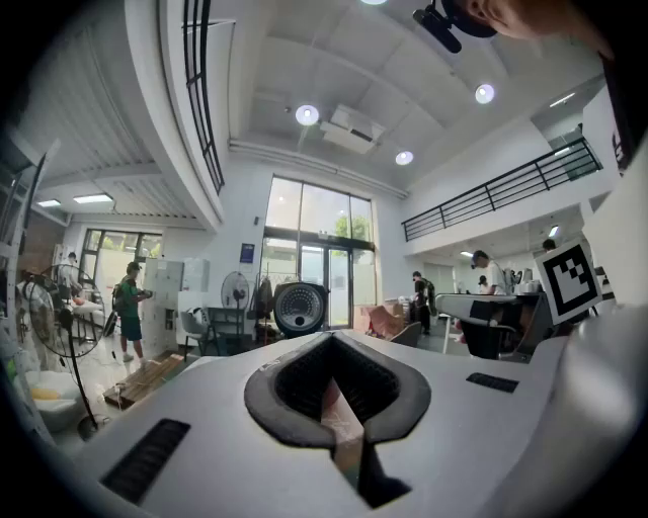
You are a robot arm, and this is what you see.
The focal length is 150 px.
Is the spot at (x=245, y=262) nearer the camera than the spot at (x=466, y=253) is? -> Yep.
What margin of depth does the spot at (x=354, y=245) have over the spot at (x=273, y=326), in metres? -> 1.65 metres.
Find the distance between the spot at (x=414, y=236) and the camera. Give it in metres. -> 4.93 metres.
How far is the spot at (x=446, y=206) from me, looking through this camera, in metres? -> 3.90 metres.
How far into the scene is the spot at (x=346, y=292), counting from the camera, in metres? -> 4.33 metres.
